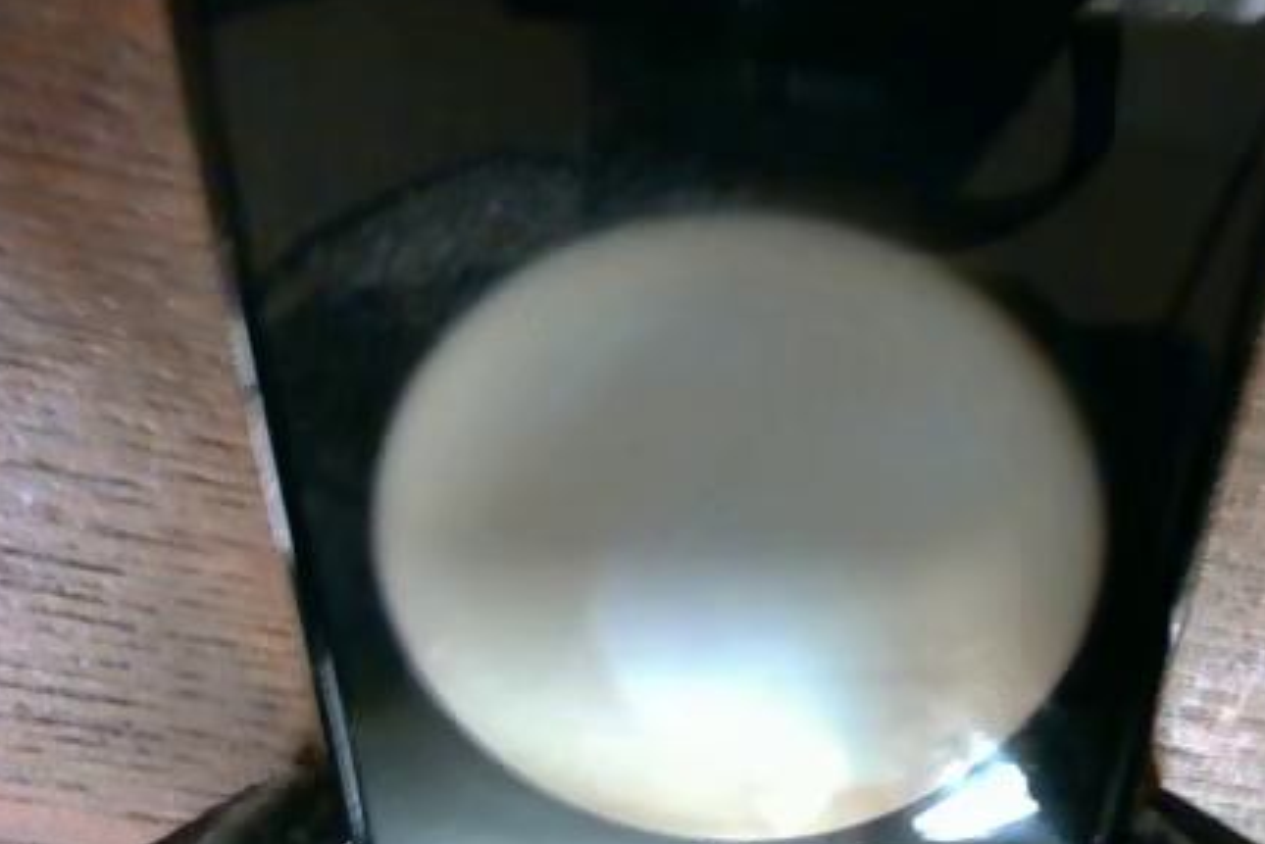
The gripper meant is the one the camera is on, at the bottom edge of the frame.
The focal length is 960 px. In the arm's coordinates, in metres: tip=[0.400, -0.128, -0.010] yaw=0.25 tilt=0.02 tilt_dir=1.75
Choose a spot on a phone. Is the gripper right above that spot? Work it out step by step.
Phone: at (1048, 116)
Where the gripper would land: (731, 833)
Error right in the picture ≈ 0.021 m
Error up in the picture ≈ 0.068 m
Picture right, in the arm's axes = (cos(yaw), sin(yaw)) = (cos(0.25), sin(0.25)) = (0.969, 0.247)
Picture up, in the arm's axes = (-sin(yaw), cos(yaw)) = (-0.247, 0.969)
Move = error right * picture right + error up * picture up = 0.021 * (0.969, 0.247) + 0.068 * (-0.247, 0.969) = (0.004, 0.071) m
New position = tip + move = (0.400, -0.128) + (0.004, 0.071) = (0.404, -0.057) m
Length of the move = sqrt(0.004^2 + 0.071^2) = 0.071 m
Lined up (within 0.02 m)? 0.071 >= 0.02, so no
